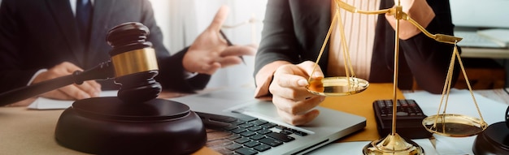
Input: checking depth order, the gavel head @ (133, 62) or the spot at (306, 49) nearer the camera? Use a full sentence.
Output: In the comparison between the gavel head @ (133, 62) and the spot at (306, 49), the closer to the camera is the gavel head @ (133, 62).
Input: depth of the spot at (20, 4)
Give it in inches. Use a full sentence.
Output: The camera sees the spot at (20, 4) at a depth of 35.3 inches.
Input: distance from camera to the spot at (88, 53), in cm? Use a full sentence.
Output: The camera is separated from the spot at (88, 53) by 93.3 centimeters.
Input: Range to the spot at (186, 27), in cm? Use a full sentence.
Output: From the viewpoint of this photo, the spot at (186, 27) is 101.7 centimeters away.
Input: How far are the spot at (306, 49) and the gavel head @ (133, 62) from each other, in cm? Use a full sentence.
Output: The distance separating the spot at (306, 49) and the gavel head @ (133, 62) is roughly 29.1 centimeters.
